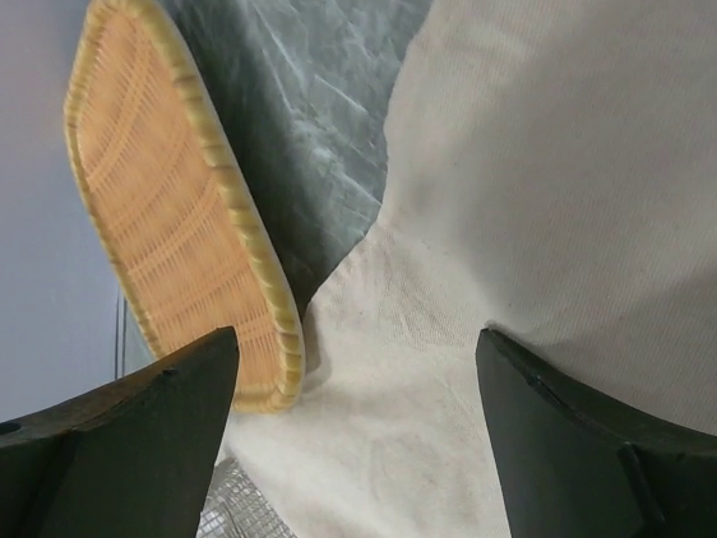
**Question:** Please identify which of pixel column 218, row 244 and pixel column 632, row 40 is nearest the camera.
**Answer:** Pixel column 632, row 40

**Question:** Can you measure pixel column 632, row 40 to pixel column 190, row 264? A rough figure will do.
**Answer:** 21 cm

**Question:** Does the camera see pixel column 690, row 235 at a greater distance than pixel column 288, row 519? Answer yes or no.
**Answer:** No

**Question:** depth of pixel column 491, row 210
A rough figure will do.
**Answer:** 13 cm

**Question:** dist pixel column 491, row 210 to pixel column 288, row 519? A rough figure will do.
**Answer:** 23 cm

**Question:** Estimate the distance that separates pixel column 218, row 244 and pixel column 690, row 235. A rough figure will do.
**Answer:** 18 cm

